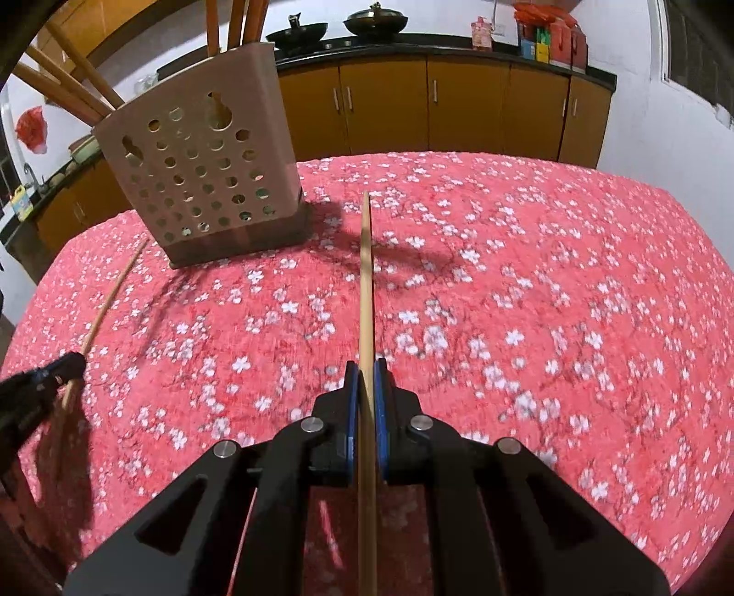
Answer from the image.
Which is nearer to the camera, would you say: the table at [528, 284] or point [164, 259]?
The table at [528, 284] sits closer.
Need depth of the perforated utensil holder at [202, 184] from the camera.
I'd say 153 mm.
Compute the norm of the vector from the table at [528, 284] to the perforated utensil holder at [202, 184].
approx 220 mm
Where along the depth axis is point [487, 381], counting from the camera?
I'd say 122 mm.
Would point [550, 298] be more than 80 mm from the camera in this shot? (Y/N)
Y
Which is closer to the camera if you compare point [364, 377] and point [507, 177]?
Point [364, 377], by the look of it.
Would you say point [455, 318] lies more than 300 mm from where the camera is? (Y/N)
N
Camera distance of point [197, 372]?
Around 138 mm.
